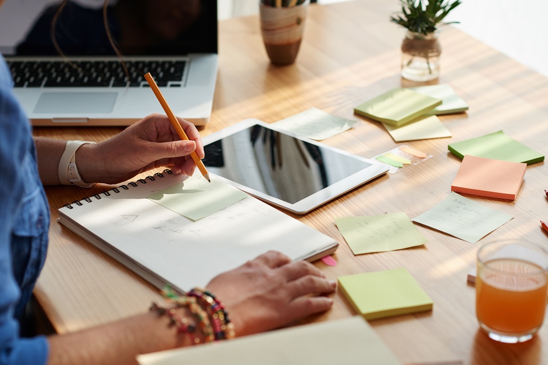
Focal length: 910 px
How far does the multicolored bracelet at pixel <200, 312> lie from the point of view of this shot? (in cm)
It's 84.1 centimeters away.
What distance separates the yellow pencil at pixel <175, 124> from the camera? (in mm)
It's 1075 millimeters away.
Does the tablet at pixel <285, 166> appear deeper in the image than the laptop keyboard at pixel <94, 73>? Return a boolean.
false
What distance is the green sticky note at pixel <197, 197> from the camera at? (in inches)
Depth: 40.9 inches.
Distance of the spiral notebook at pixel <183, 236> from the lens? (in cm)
It's about 96.8 centimeters away.
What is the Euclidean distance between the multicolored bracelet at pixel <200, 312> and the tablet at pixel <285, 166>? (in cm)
Around 31.7 centimeters, point to point.
